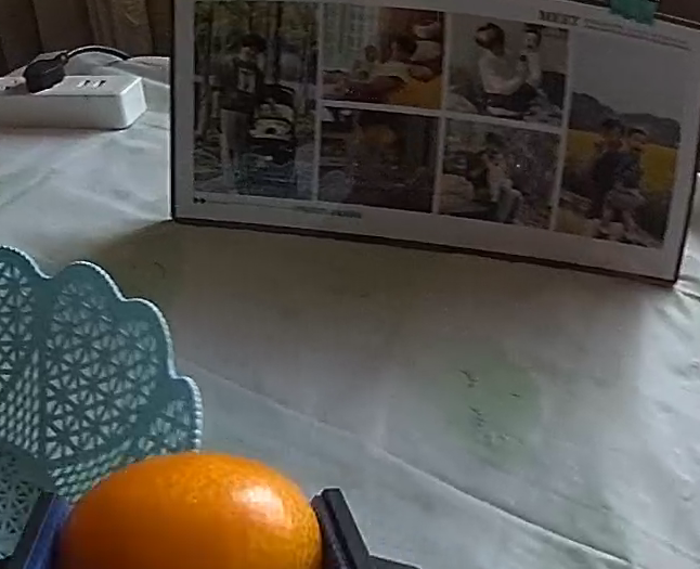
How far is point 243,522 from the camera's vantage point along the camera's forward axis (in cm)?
9.7

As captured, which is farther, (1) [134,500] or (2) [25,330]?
(2) [25,330]

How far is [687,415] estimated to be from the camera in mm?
277

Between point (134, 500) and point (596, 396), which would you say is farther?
point (596, 396)

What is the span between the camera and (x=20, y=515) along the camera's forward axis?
20.9 cm

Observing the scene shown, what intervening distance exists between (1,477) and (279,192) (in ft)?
0.69

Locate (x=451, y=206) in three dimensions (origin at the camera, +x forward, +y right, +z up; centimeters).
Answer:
(35.7, 5.6, 4.2)

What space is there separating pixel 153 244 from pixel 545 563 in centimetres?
25.7

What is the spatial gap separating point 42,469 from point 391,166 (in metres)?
0.23

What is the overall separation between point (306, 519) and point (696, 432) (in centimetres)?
23.5

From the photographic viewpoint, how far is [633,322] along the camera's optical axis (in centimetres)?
32.7

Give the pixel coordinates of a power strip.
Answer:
[40, 101]

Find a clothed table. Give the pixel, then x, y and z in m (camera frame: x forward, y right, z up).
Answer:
(577, 448), at (0.260, 0.097, -0.064)

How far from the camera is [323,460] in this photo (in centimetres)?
24.8

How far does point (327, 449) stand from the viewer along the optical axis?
25.2cm

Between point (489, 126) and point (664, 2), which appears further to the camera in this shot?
point (664, 2)

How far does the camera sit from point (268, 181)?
0.36m

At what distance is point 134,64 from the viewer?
0.56 m

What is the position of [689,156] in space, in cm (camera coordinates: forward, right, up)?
(33.3, 19.3, 7.2)
